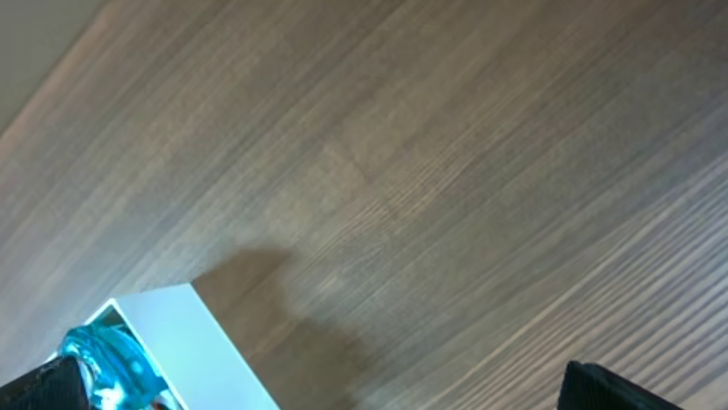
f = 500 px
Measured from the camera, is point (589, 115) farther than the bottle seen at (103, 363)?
Yes.
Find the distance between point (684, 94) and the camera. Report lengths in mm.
374 mm.
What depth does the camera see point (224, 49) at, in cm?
46.9 cm.
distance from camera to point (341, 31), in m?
0.441 m.
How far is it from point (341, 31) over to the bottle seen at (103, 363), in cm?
32.8 cm.
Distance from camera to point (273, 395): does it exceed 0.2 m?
Yes.
